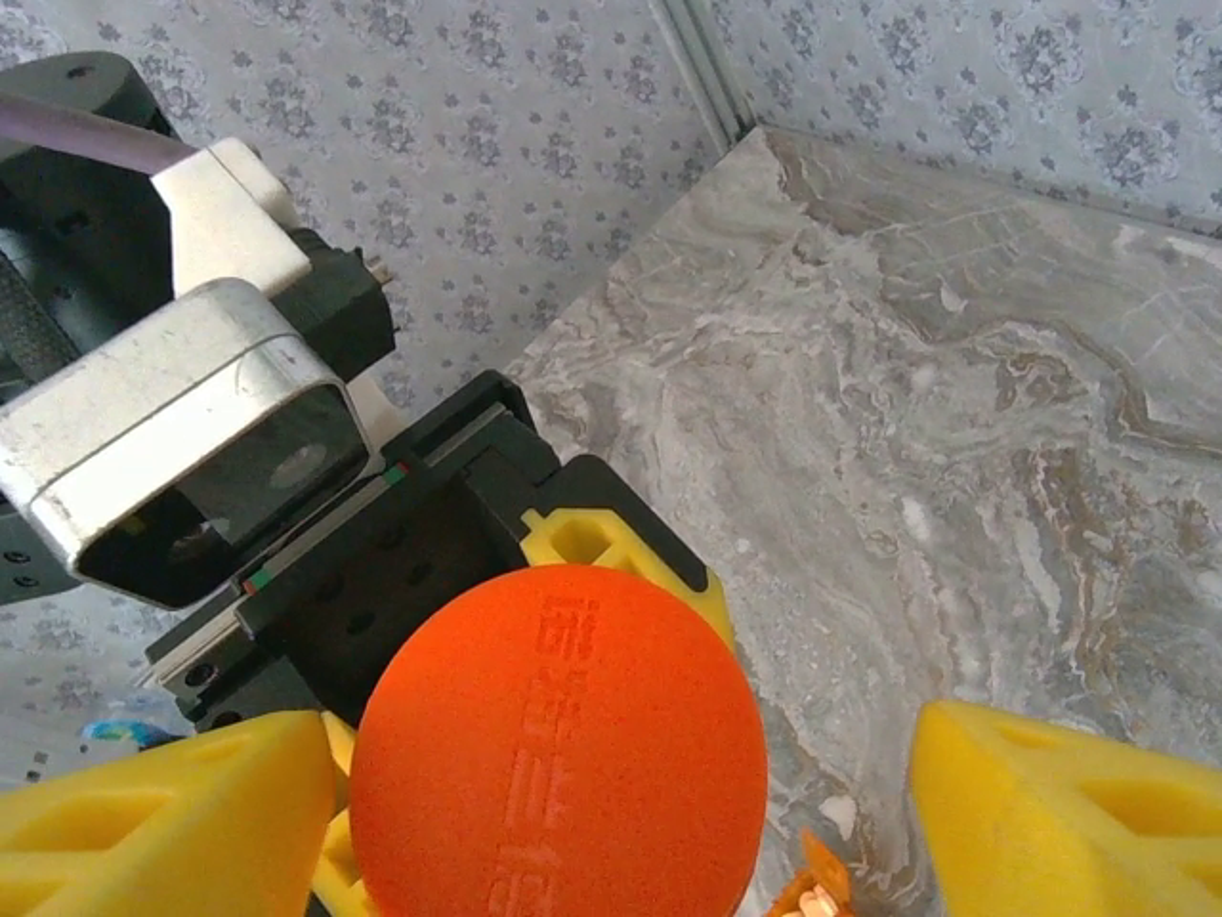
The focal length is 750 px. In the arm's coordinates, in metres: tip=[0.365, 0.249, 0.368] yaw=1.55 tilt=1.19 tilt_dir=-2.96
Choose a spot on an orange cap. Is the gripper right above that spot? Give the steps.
Orange cap: pixel (562, 763)
Where the gripper would land: (622, 741)
Offset right in the image ≈ -0.004 m
Offset up in the image ≈ -0.004 m
Image right, in the arm's axes = (cos(yaw), sin(yaw)) = (cos(1.55), sin(1.55)) = (0.021, 1.000)
Image up, in the arm's axes = (-sin(yaw), cos(yaw)) = (-1.000, 0.021)
Move = offset right × image right + offset up × image up = -0.004 × (0.021, 1.000) + (-0.004) × (-1.000, 0.021) = (0.004, -0.004) m
New position = tip + move = (0.365, 0.249) + (0.004, -0.004) = (0.369, 0.245) m
Length of the move = √(0.004² + (-0.004)²) = 0.006 m
Lined up (within 0.02 m)? 0.006 < 0.02, so yes
